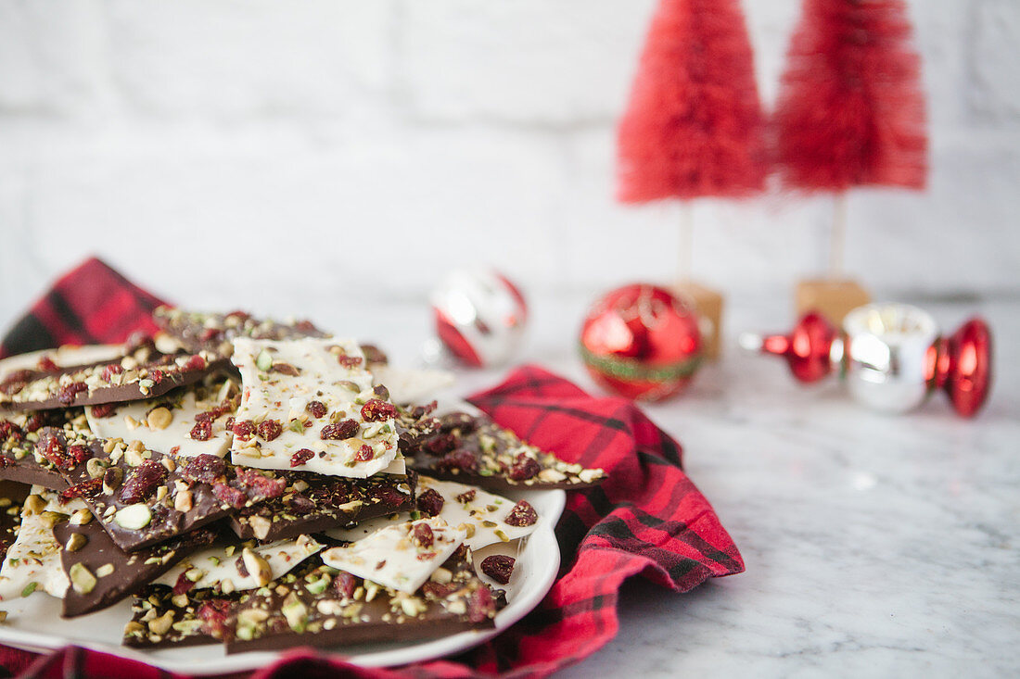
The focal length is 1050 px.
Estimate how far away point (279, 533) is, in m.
0.358
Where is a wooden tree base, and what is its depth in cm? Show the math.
Pixel: (705, 315)
Opposite edges: (694, 282), (718, 358)
Apparent size = sqrt((718 - 694)^2 + (358 - 282)^2) = 80 px
True size: about 4.7 cm
Depth = focal length * true size / apparent size = 1050 * 4.7 / 80 = 61.7 cm
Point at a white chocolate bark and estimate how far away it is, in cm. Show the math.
Pixel: (454, 514)
Opposite edges: (327, 530), (536, 524)
Apparent size = sqrt((536 - 327)^2 + (530 - 524)^2) = 209 px
True size: about 7.8 cm
Depth = focal length * true size / apparent size = 1050 * 7.8 / 209 = 39.2 cm
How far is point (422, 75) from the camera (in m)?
0.731
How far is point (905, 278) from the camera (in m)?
0.744
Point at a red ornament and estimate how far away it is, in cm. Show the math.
Pixel: (641, 343)
Opposite edges: (585, 318), (697, 366)
Apparent size = sqrt((697 - 585)^2 + (366 - 318)^2) = 122 px
True size: about 6.2 cm
Depth = focal length * true size / apparent size = 1050 * 6.2 / 122 = 53.4 cm
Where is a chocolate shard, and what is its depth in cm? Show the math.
Pixel: (359, 609)
Opposite edges: (233, 619), (493, 598)
Apparent size = sqrt((493 - 233)^2 + (619 - 598)^2) = 261 px
True size: about 8.5 cm
Depth = focal length * true size / apparent size = 1050 * 8.5 / 261 = 34.2 cm
